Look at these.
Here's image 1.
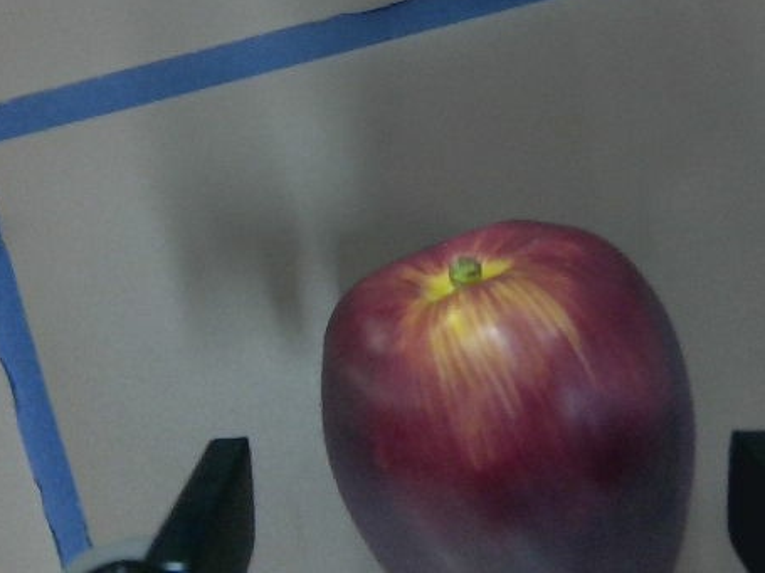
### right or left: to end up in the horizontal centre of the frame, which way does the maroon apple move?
left

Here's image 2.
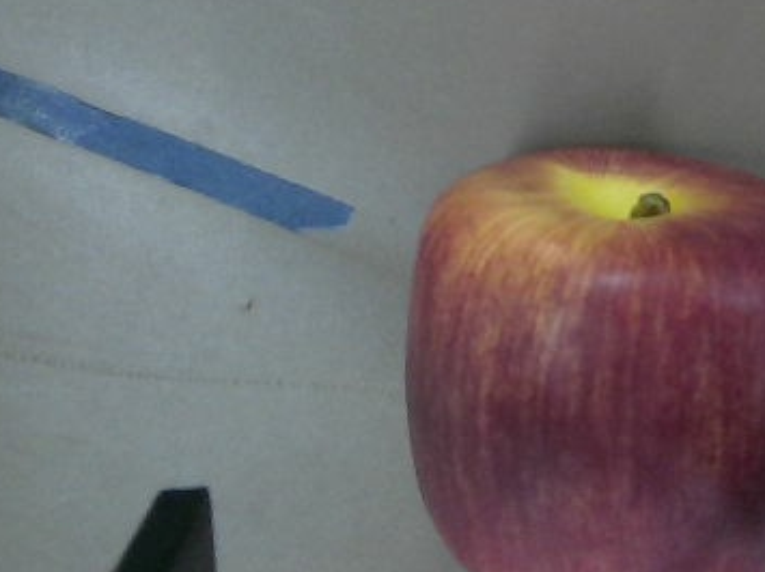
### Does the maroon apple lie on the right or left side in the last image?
right

